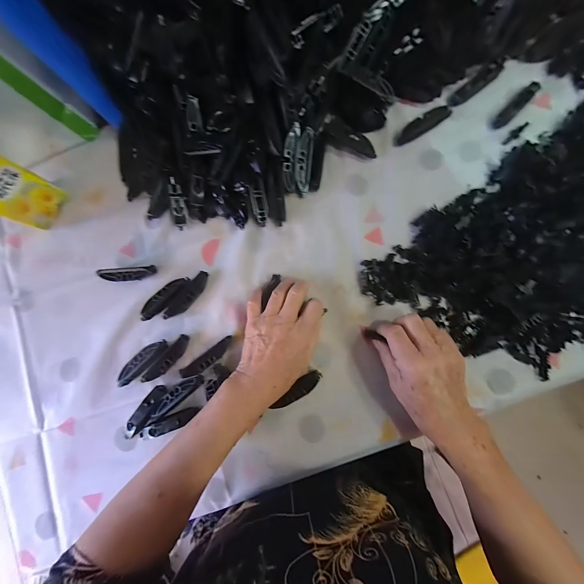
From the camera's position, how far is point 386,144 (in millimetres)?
357

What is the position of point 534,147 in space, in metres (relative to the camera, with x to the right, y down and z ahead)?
(0.311, -0.185, 0.334)

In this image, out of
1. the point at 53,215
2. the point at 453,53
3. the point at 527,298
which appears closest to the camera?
the point at 527,298

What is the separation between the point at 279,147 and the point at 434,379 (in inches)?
12.70

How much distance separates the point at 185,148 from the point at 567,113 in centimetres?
50.6

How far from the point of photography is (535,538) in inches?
9.67

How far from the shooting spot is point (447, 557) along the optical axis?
1.057ft

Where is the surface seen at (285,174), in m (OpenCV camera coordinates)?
(-0.008, -0.155, 0.342)

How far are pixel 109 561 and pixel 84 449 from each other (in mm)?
185

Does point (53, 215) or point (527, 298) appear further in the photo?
point (53, 215)

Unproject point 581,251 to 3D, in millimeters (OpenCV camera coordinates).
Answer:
(333, -47, 299)

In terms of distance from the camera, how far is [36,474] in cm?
34.7

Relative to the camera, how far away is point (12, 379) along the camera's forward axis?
0.358 meters

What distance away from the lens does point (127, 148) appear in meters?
0.360

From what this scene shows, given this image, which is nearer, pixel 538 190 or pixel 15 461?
pixel 538 190

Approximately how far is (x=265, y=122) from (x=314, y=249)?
0.168m

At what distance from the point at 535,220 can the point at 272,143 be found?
13.08 inches

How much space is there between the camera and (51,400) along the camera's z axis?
1.165ft

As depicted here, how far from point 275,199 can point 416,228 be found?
0.192m

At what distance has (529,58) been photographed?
351 millimetres

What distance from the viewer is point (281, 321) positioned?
11.79 inches

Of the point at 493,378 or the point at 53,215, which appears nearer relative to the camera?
the point at 493,378

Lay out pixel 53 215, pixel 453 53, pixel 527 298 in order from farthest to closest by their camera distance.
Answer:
pixel 53 215, pixel 453 53, pixel 527 298
